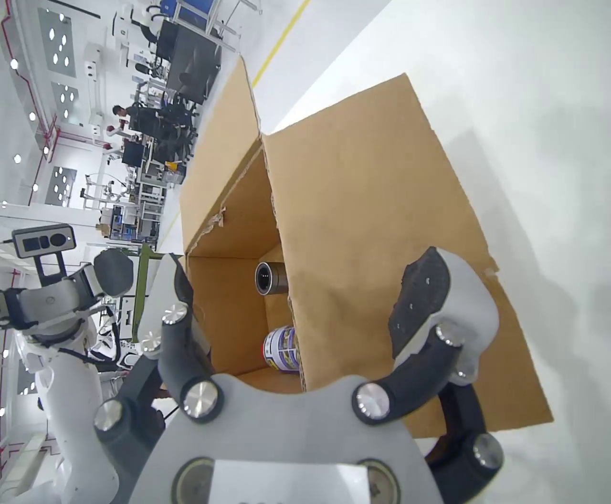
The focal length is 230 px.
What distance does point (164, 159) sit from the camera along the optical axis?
3722 millimetres

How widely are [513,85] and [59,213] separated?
6873 millimetres

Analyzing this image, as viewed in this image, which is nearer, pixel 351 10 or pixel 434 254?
pixel 434 254

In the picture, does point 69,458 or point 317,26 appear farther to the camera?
point 317,26

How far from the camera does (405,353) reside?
7.7 centimetres

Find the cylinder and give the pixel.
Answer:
(268,278)

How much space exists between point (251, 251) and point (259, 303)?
4.89 inches

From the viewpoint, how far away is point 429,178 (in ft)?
0.48

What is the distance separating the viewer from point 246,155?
0.23 meters

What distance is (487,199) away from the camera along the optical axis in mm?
196

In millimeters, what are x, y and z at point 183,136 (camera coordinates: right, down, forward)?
(-1917, -1787, 3659)

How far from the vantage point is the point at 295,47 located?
1.77 metres

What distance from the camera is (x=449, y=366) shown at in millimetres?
63

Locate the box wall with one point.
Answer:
(286, 230)

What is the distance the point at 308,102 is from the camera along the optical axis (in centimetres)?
42.7

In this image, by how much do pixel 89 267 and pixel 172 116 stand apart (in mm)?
4297

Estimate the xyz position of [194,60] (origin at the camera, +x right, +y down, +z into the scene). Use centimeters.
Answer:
(-156.2, -274.6, 321.5)

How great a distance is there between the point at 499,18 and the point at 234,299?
1.860 ft

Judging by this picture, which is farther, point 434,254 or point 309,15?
point 309,15
